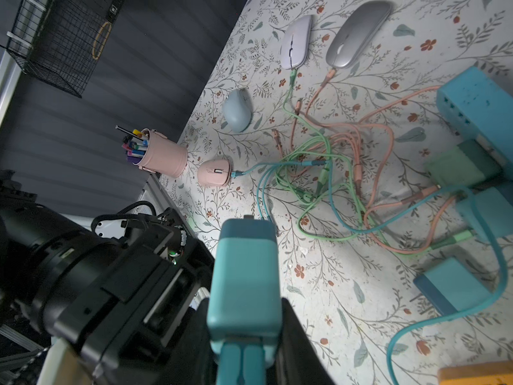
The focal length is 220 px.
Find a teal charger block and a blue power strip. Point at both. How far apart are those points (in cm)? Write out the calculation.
Teal charger block: pixel (244, 266), depth ≈ 9.0 cm
Blue power strip: pixel (498, 126), depth ≈ 19.7 cm
Difference across the image ≈ 24.7 cm
Depth difference = 19.7 − 9.0 = 10.7 cm
Straight-line distance = √(difference across the image² + depth difference²) = √(24.7² + 10.7²) = 26.9 cm
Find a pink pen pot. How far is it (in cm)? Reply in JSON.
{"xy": [166, 156], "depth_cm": 57.2}
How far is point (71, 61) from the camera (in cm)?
49.6
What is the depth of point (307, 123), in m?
0.371
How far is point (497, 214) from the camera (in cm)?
20.2
